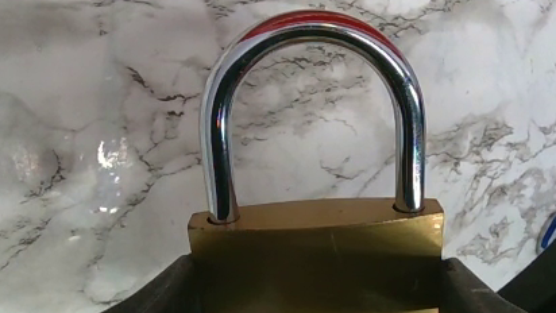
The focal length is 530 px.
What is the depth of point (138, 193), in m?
0.216
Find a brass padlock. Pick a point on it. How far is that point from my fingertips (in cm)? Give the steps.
Where the fingertips would meet: at (323, 268), depth ≈ 14.9 cm
Brass padlock: at (323, 286), depth ≈ 13.9 cm
Forward = object depth - fingertip depth = 13.9 - 14.9 = -1.0 cm
Right of the fingertips ≈ 0.0 cm
Down from the fingertips ≈ 0.3 cm
Straight-line distance = √(forward² + right² + down²) = √((-1.0)² + 0.0² + 0.3²) = 1.0 cm
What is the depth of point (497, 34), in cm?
34.3
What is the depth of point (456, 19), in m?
0.311
